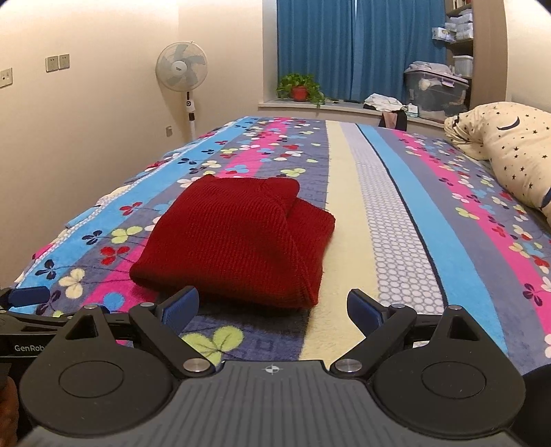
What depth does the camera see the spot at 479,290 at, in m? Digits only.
0.336
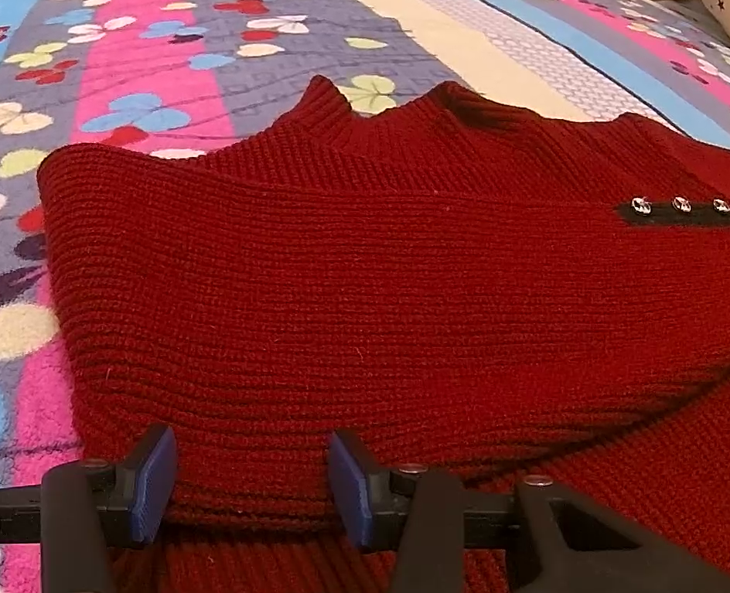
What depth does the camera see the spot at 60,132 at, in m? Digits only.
0.355
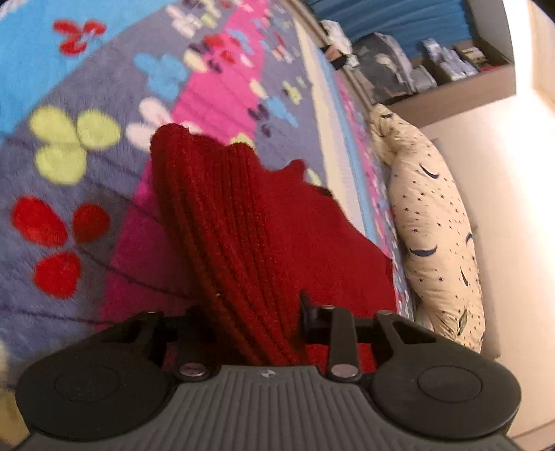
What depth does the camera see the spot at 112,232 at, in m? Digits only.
0.140
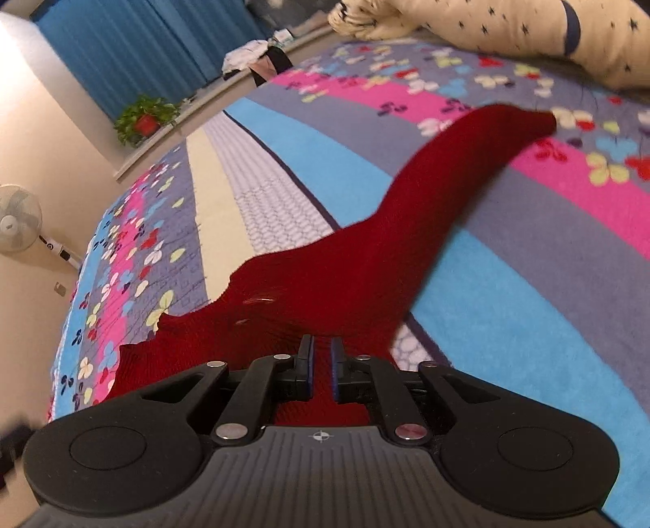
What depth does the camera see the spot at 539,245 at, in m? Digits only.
0.245
